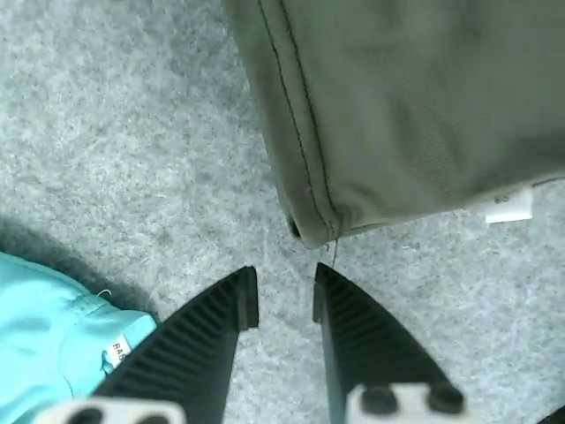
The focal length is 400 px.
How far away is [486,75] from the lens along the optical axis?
0.153 metres

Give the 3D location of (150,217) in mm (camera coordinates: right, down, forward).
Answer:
(-59, 2, 180)

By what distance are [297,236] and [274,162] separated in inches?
1.40

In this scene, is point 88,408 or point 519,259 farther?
point 519,259

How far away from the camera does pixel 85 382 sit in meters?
0.199

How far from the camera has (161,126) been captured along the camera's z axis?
0.163 meters

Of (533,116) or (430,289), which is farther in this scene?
(430,289)

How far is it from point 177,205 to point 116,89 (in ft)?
0.173

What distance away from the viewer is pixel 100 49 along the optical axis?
15.1 cm

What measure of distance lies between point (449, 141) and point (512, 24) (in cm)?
4.7

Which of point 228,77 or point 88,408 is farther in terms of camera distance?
point 228,77

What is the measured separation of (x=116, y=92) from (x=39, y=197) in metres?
0.061

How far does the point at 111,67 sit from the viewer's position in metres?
0.154

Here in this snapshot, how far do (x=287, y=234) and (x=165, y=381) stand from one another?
0.107 meters

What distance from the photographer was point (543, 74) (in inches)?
6.01

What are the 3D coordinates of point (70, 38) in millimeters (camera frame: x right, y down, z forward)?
(-79, -65, 149)

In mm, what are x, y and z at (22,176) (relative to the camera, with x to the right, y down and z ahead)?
(-111, -16, 171)

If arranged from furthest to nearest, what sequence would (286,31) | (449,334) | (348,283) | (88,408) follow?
(449,334)
(286,31)
(348,283)
(88,408)

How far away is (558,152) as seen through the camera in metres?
0.170

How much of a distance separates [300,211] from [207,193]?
0.137 feet

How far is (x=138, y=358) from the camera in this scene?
3.52 inches

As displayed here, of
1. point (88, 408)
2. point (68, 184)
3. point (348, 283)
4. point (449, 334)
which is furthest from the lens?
point (449, 334)

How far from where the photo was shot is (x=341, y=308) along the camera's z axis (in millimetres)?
110
